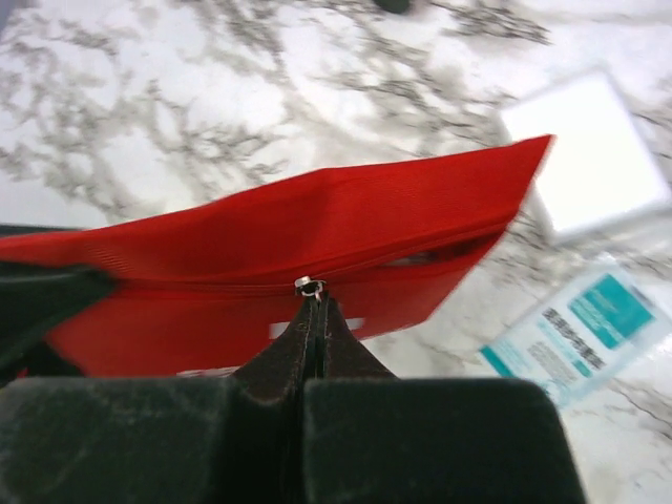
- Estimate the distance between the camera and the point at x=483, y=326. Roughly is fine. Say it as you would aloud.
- Twenty-seven centimetres.
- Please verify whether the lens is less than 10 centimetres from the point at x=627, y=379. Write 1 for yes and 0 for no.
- 0
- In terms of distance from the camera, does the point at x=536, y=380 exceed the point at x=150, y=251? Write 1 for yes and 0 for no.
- 1
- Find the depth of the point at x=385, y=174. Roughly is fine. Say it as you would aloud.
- Fourteen centimetres.
